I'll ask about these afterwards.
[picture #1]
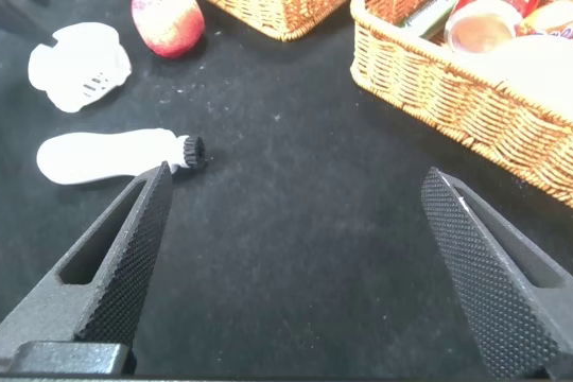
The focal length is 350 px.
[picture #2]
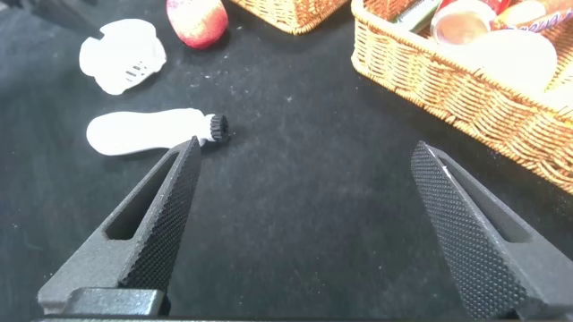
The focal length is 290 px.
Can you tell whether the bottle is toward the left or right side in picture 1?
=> left
